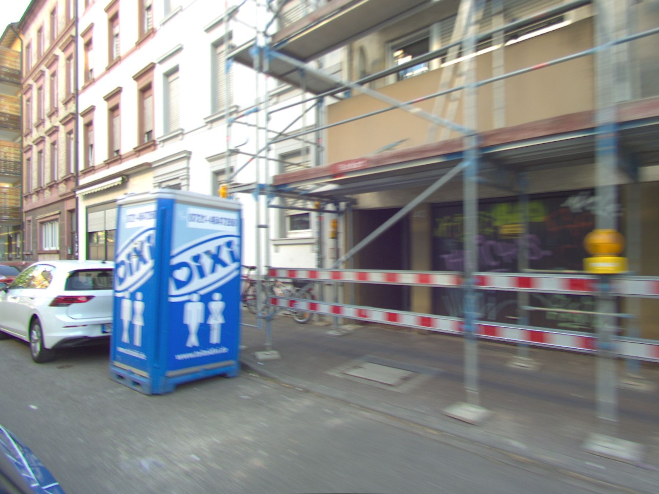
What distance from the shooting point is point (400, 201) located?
6.94 m

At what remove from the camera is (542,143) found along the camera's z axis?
3667mm

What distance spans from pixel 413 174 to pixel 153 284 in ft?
10.6

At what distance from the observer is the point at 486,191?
5.93 meters

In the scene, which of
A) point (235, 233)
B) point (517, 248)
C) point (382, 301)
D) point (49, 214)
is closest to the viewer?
point (235, 233)

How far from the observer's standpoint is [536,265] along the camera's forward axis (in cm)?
555

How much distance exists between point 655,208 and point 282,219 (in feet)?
21.7

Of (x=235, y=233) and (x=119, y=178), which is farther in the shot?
(x=119, y=178)

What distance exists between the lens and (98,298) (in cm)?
598

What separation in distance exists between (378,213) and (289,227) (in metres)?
2.18

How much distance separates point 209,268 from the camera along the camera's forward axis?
4.93 m

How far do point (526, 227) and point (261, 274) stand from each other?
3.74 metres

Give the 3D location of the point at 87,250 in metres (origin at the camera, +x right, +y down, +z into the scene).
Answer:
(-10.20, 0.13, 17.67)

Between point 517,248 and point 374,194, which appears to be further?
point 374,194

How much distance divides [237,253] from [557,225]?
165 inches

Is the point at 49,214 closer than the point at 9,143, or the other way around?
the point at 49,214

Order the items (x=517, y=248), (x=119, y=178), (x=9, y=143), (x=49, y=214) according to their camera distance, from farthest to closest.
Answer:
(x=9, y=143), (x=49, y=214), (x=119, y=178), (x=517, y=248)

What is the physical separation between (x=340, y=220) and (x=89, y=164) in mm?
14964

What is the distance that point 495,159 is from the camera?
398cm

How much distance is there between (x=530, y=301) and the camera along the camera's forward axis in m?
4.79

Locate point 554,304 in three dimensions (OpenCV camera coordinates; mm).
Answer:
(2978, 746, 5336)

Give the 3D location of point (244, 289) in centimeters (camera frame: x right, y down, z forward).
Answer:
(-110, 53, 537)

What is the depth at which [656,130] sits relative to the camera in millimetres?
3271
